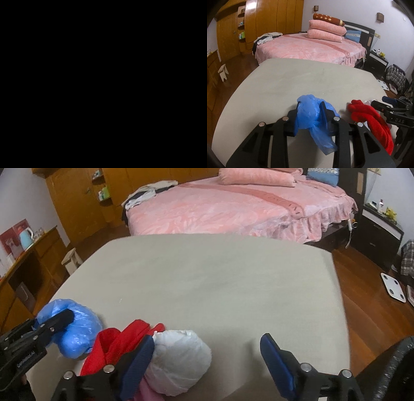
### Depth-wise, the point at [273, 125] or the red fabric seen at [370, 117]: which comes first? Use a full sentence.
Of the point at [273, 125] and the red fabric seen at [370, 117], the one in front from the camera's view is the point at [273, 125].

### which of the point at [268, 96] and the point at [276, 31] does the camera see from farther away
Use a full sentence.
Of the point at [268, 96] and the point at [276, 31], the one farther from the camera is the point at [276, 31].

### Range to the grey table seen at [297, 80]? Use a full sentence.
The grey table seen at [297, 80] appears at a camera distance of 24.1 cm.

### Can you tell how far the crumpled blue plastic bag seen at [318, 130] is from the camera? Use a full sentence.
The image puts the crumpled blue plastic bag seen at [318, 130] at a depth of 8.5 cm.

### What is the depth value of the point at [336, 73]? Use a full sentence.
From the viewpoint of this photo, the point at [336, 73] is 29.1 cm away.

### what is distance of the point at [342, 83] to the camera
Use a full sentence.
The point at [342, 83] is at a depth of 24.8 cm.

### Can you estimate how far the point at [276, 31] is from the crumpled blue plastic bag seen at [318, 130]? Use a full sentence.
Measured point to point, the crumpled blue plastic bag seen at [318, 130] and the point at [276, 31] are 321.8 cm apart.

### What's the extra depth of the point at [310, 17] beyond the point at [368, 65]? Use a full sentence.
The extra depth of the point at [310, 17] over the point at [368, 65] is 87.0 cm.

